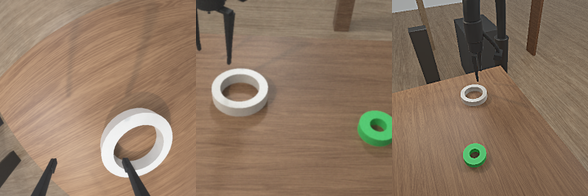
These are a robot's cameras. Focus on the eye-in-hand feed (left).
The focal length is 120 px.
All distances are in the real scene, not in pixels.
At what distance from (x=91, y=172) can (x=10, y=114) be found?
16.6cm

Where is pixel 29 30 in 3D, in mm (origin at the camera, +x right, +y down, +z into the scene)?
(-650, -674, 887)

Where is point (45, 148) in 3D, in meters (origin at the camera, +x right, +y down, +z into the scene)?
(-0.084, 0.080, 0.162)

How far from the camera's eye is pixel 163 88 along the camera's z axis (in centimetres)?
15.5

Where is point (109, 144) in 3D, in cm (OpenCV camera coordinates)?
(1.5, 5.8, 13.9)

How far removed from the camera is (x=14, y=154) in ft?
3.42

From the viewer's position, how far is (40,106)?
15.1 centimetres

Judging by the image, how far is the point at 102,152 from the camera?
0.460ft

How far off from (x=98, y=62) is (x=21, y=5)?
146.3cm

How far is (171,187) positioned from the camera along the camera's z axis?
0.645 feet

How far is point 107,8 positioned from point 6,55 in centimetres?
127.2

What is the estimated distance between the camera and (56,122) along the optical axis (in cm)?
15.6

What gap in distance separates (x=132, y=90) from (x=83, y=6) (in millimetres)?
1138

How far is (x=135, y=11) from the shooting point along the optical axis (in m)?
0.14

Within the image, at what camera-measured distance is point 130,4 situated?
0.13 m

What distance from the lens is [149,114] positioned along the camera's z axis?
13.5 centimetres
